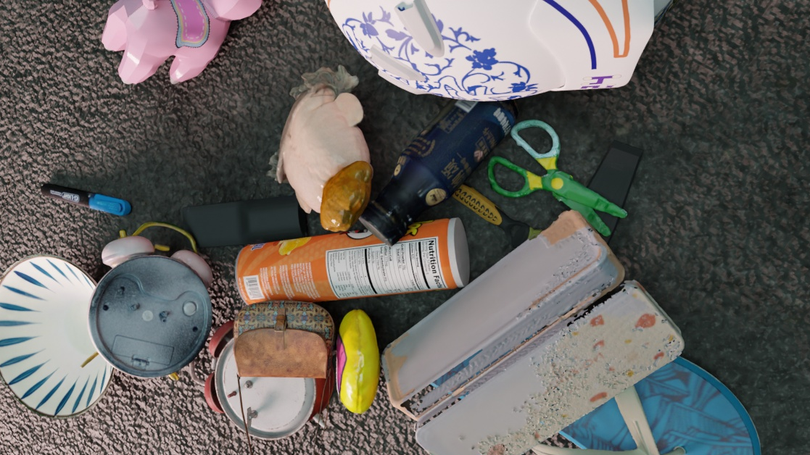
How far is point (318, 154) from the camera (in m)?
0.547
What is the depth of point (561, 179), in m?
0.556
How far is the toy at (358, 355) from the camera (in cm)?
61.0
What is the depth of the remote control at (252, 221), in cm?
67.8
